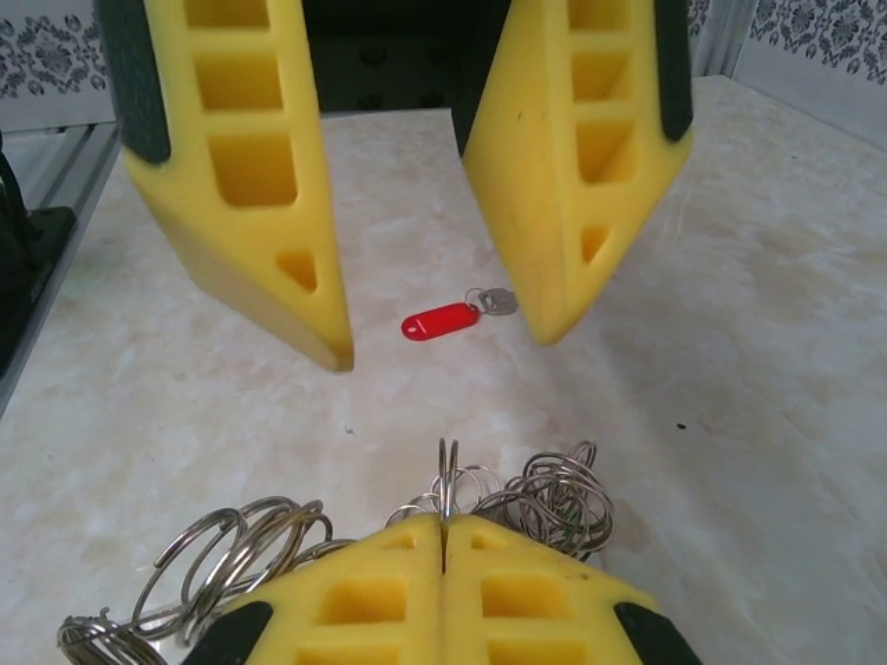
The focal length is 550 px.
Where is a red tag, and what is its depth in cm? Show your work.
Position in the image: (430, 324)
Endpoints: (402, 332), (478, 311)
Span in pixels = sqrt((478 - 402)^2 + (332 - 311)^2) = 79 px
Actual span: about 4.9 cm
Depth = focal length * actual span / span in pixels = 550 * 4.9 / 79 = 34.1 cm
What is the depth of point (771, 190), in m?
0.45
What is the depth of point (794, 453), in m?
0.26
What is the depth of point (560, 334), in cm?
9.2
